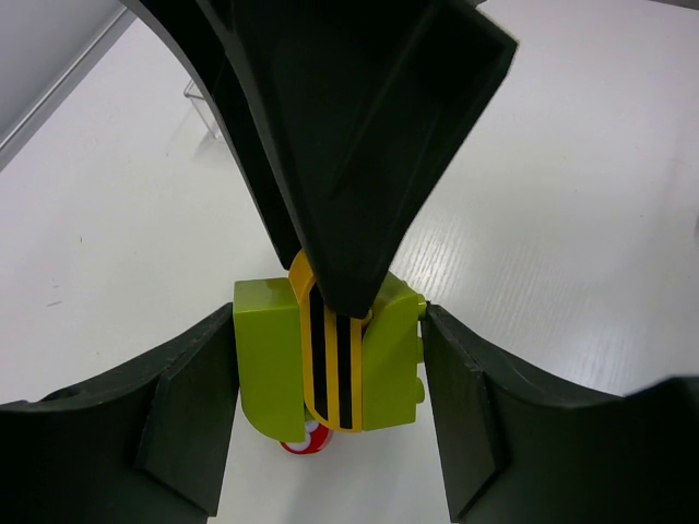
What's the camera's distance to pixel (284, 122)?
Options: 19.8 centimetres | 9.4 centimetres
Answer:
9.4 centimetres
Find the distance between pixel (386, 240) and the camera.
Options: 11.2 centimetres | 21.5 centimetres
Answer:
11.2 centimetres
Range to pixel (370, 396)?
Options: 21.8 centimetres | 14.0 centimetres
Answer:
14.0 centimetres
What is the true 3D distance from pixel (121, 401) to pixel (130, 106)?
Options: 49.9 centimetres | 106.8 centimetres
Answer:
49.9 centimetres
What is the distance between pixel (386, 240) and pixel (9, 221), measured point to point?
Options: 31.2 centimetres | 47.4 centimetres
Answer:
47.4 centimetres
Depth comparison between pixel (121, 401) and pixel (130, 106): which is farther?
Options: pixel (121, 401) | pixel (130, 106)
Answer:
pixel (130, 106)
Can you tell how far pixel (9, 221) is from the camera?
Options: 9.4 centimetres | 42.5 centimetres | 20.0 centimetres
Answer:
42.5 centimetres
